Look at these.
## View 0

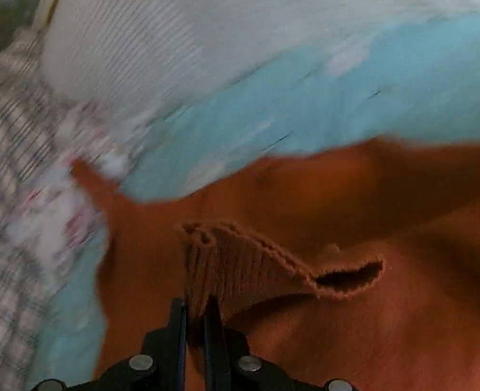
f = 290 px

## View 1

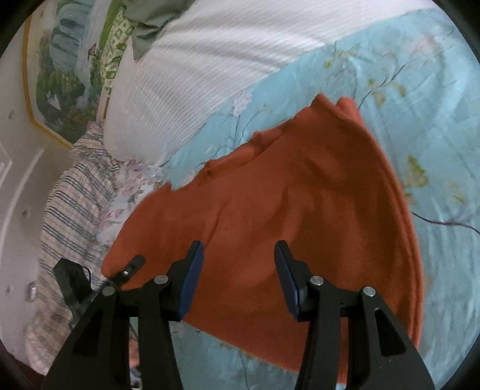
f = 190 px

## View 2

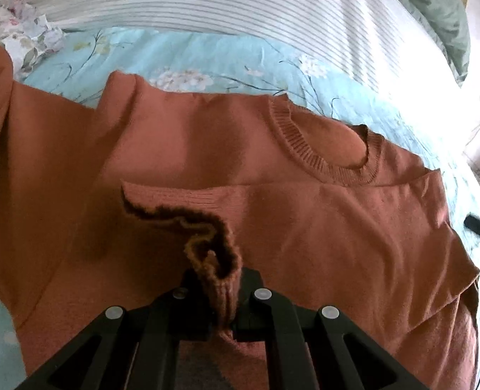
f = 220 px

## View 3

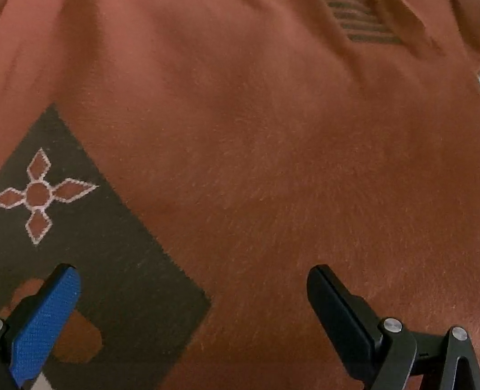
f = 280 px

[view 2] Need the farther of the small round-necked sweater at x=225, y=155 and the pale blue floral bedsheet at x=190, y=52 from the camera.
The pale blue floral bedsheet
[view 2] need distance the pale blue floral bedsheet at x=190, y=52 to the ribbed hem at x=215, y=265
27 cm
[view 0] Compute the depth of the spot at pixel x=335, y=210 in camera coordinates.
25 cm
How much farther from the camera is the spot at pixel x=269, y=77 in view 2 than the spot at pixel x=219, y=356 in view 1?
9 cm
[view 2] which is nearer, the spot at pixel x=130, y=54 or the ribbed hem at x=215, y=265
The ribbed hem at x=215, y=265
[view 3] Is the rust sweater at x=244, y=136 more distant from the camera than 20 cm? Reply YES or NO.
NO
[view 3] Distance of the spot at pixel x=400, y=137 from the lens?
17 cm
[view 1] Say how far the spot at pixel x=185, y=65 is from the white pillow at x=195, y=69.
3 cm
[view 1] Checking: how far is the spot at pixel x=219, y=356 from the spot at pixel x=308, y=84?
43 cm
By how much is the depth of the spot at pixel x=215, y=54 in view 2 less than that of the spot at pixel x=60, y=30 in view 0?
21 cm
